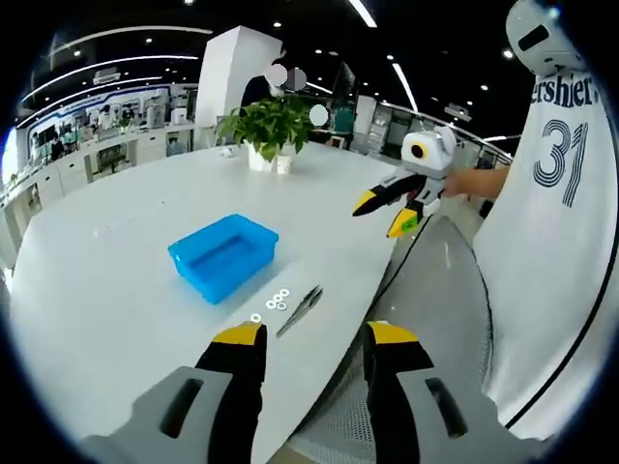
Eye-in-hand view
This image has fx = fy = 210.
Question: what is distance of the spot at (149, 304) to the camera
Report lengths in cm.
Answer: 22.4cm

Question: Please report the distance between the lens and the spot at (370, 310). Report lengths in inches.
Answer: 11.9in

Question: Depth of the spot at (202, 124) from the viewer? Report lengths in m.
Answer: 2.876m

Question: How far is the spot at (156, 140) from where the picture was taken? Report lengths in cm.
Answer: 187.9cm

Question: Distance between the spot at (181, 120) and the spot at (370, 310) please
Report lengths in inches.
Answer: 155.3in

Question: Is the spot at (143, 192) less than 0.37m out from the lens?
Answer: No

